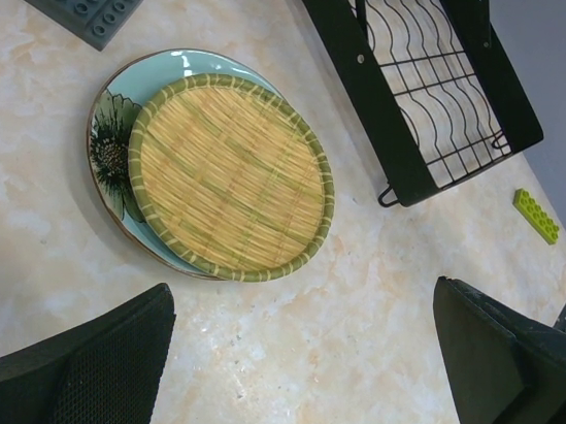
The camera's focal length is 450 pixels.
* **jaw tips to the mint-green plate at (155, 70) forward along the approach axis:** 24.8 cm
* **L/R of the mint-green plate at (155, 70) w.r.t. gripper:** Left
